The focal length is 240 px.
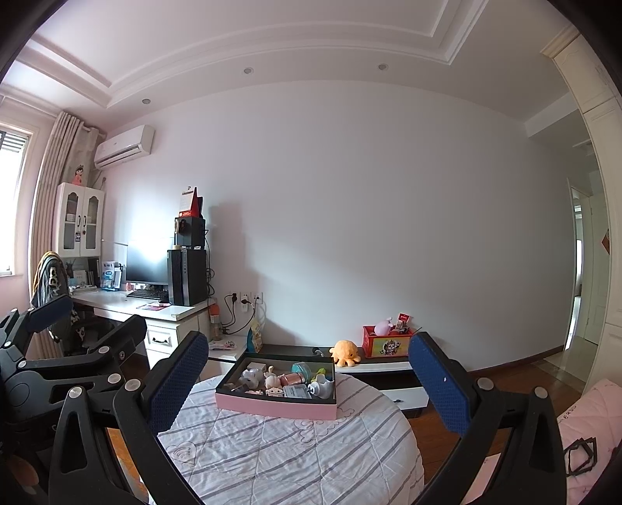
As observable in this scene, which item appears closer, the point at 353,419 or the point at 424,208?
the point at 353,419

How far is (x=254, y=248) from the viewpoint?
1.71 metres

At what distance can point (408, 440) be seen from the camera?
35.4 centimetres

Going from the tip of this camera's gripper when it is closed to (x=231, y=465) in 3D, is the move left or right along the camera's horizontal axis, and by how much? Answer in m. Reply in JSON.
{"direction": "left", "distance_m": 0.133}

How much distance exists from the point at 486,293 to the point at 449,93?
6.077ft

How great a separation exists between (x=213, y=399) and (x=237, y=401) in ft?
0.30

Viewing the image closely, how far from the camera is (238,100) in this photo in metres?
1.70

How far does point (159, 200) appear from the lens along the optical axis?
1765mm

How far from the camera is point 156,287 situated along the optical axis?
1.68m

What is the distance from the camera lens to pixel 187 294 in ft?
4.62

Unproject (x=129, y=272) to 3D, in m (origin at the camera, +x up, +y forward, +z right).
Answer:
(-0.049, 1.612, -1.484)

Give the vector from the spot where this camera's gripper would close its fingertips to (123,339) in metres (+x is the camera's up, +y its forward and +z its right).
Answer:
(-0.007, -0.022, -0.110)

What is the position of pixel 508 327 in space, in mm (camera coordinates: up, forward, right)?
(-569, 1574, 1873)

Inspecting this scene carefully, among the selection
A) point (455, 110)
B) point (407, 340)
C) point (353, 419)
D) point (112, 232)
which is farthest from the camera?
point (112, 232)

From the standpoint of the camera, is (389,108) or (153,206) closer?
(389,108)

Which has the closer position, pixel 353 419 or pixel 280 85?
pixel 353 419

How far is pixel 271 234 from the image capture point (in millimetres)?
1702

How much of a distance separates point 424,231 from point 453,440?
1479mm

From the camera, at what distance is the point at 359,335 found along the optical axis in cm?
167.5

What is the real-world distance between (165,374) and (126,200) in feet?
8.28

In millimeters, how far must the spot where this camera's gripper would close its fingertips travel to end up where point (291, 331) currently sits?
1643

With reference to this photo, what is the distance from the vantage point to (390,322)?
5.041ft

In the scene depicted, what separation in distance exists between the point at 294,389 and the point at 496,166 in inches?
94.19

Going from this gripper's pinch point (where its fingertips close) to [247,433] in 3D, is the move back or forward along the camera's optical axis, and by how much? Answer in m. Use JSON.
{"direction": "forward", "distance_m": 0.269}

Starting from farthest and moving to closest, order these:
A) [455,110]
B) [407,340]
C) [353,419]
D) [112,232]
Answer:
[112,232], [455,110], [407,340], [353,419]

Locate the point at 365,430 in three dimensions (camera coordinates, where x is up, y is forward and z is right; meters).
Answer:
(-0.347, 0.410, 0.125)

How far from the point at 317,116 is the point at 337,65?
505mm
